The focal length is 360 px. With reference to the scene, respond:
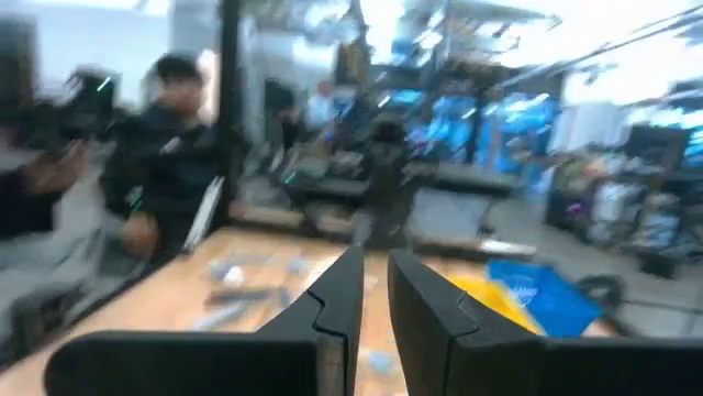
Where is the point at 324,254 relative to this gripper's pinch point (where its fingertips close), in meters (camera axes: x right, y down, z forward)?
(-0.058, 0.090, 0.605)

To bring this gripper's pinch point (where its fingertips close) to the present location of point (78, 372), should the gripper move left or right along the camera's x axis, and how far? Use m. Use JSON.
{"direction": "left", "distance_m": 0.036}

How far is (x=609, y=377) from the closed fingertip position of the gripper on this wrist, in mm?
77

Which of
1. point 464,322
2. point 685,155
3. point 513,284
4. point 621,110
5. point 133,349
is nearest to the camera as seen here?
point 133,349

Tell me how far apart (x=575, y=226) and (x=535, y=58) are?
1.992 m

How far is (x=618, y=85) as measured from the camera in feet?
12.822

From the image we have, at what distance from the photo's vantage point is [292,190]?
30.66 inches

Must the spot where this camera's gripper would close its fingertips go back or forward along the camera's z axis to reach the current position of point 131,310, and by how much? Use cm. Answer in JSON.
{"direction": "forward", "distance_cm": 34.0}

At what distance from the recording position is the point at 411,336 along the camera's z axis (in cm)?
8.1

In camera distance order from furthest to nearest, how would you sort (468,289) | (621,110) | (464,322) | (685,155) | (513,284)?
(621,110)
(685,155)
(513,284)
(468,289)
(464,322)

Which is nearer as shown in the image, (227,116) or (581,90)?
(227,116)

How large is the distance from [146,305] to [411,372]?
0.484m

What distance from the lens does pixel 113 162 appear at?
0.792 metres

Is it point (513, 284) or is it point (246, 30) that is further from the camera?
point (246, 30)

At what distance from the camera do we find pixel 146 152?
79.8cm

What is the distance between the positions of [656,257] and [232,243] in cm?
439.4

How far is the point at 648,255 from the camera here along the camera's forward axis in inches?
141.34

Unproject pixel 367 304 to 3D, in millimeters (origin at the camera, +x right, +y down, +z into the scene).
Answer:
(29, 157, 540)

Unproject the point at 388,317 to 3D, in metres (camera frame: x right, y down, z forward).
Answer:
(0.057, 0.167, 0.508)

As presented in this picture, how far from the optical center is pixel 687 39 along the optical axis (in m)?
3.717

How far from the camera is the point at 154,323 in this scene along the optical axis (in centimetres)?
42.8

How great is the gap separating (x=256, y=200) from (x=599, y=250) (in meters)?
4.368

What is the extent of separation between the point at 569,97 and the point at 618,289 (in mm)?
4191

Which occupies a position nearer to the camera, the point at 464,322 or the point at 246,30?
the point at 464,322

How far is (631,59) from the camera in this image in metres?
3.842

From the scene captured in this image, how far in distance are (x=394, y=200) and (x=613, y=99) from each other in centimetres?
444.1

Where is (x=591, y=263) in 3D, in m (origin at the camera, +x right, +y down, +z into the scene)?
(2.410, 0.624, 3.497)
